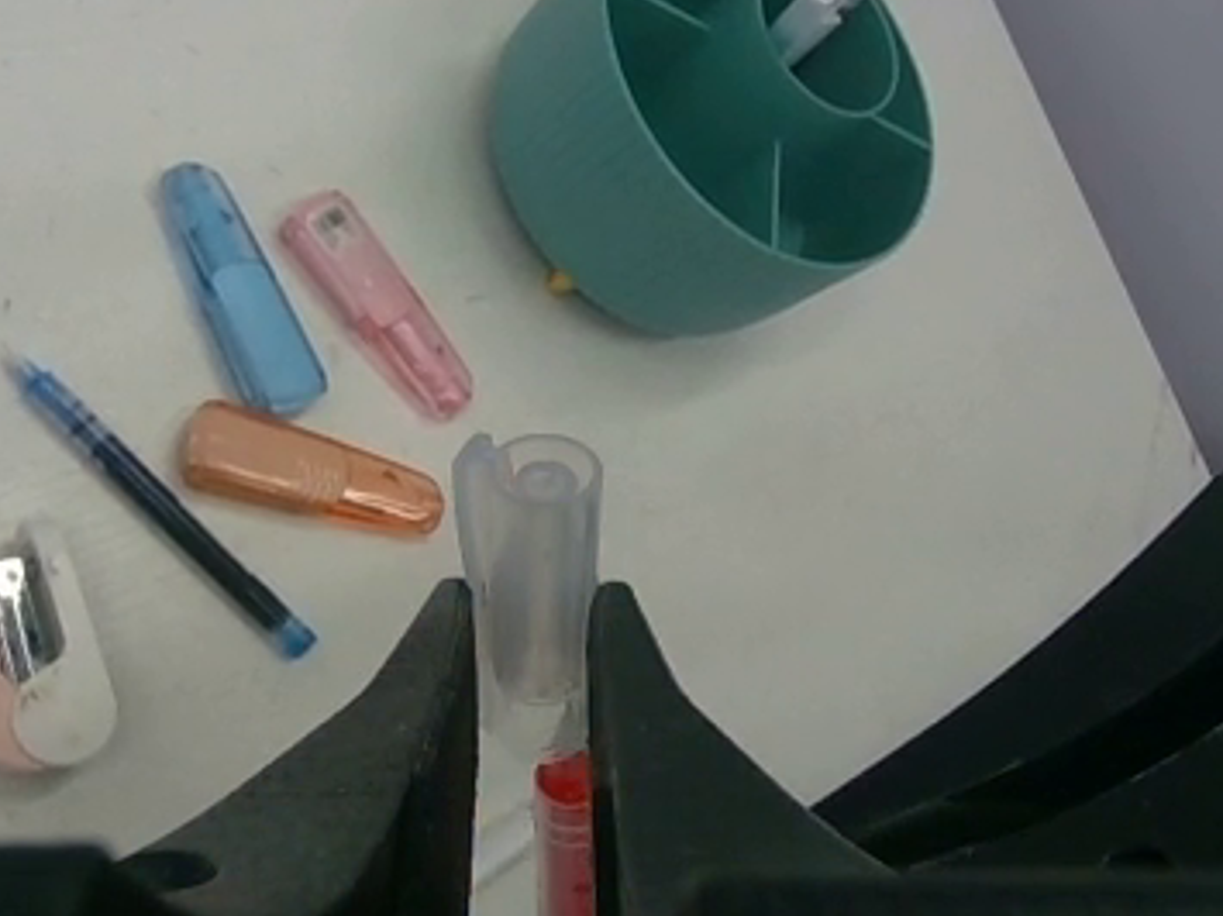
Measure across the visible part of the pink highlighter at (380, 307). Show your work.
Actual span ≈ 8.5 cm
Edge pixels: (301, 204), (460, 411)
Apparent span = sqrt((460 - 301)^2 + (411 - 204)^2) = 261 px
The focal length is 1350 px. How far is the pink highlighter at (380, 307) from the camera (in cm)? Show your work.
Depth = focal length * actual span / apparent span = 1350 * 8.5 / 261 = 44.0 cm
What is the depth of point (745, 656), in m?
0.50
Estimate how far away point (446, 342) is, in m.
0.46
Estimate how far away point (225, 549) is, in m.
0.40
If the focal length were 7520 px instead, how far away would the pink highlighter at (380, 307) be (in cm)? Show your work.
Depth = focal length * actual span / apparent span = 7520 * 8.5 / 261 = 244.9 cm
